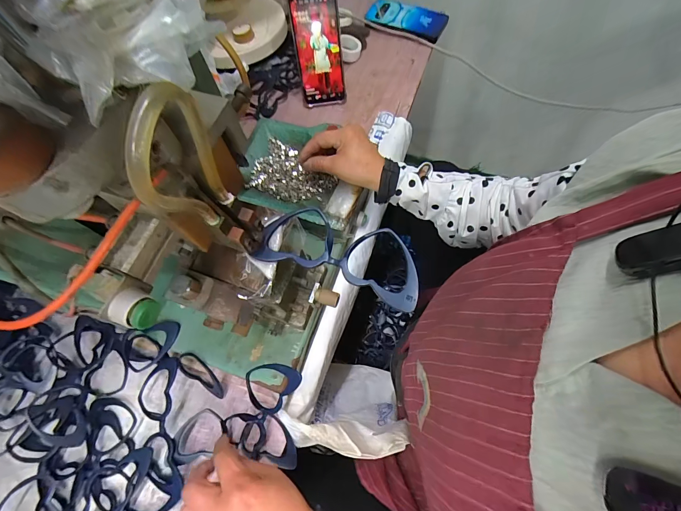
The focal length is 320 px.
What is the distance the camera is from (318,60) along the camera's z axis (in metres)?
0.549

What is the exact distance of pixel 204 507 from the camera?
0.283 metres

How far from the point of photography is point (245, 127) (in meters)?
0.611

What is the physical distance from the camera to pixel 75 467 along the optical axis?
387mm

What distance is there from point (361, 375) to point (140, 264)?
0.585m

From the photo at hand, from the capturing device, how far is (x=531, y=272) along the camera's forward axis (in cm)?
24.8

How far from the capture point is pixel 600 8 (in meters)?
0.729

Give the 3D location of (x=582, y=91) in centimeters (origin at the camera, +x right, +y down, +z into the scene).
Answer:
(66.8, -45.3, 88.7)

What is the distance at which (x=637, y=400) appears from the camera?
0.160 m

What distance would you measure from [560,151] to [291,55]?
0.974 meters

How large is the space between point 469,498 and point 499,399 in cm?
6.5

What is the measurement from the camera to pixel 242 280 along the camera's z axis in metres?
0.286

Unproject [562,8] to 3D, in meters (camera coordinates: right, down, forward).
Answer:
(0.494, -0.551, 0.718)

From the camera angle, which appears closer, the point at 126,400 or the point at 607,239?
the point at 607,239

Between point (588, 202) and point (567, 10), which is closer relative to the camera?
point (588, 202)

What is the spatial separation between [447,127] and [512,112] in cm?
20.5

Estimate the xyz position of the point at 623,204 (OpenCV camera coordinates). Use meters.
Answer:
(0.192, -0.034, 0.218)

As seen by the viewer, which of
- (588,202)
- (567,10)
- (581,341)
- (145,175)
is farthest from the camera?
(567,10)

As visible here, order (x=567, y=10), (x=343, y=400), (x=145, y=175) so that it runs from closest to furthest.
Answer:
(x=145, y=175), (x=343, y=400), (x=567, y=10)

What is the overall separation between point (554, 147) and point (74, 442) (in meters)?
1.404

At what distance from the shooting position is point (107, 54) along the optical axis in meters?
0.120

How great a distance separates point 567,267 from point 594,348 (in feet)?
0.203

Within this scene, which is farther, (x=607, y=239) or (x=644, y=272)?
(x=607, y=239)
